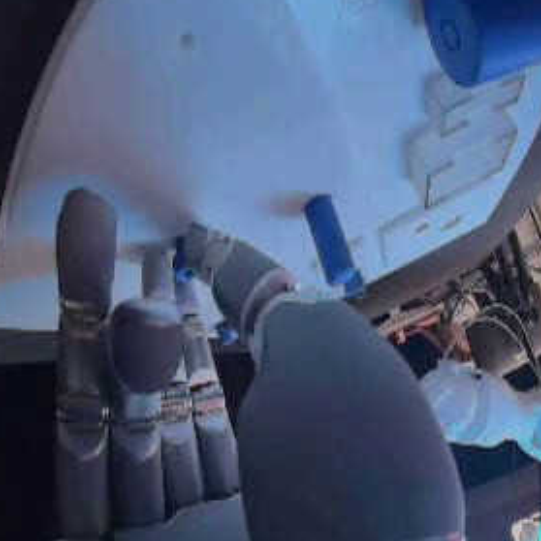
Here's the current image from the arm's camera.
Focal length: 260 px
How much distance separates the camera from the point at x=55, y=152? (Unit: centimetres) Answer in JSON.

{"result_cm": 7}

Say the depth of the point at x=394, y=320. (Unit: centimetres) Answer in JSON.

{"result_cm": 156}

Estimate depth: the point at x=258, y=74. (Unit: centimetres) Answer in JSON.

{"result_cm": 8}

